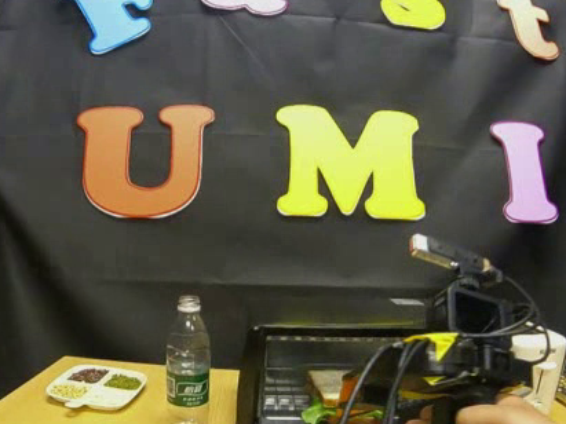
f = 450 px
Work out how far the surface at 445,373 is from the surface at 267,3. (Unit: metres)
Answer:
1.047 m
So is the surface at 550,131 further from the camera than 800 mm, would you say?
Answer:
yes
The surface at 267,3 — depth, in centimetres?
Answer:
101.7 cm
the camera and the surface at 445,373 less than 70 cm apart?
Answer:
yes
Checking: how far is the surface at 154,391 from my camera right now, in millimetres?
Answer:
665 mm
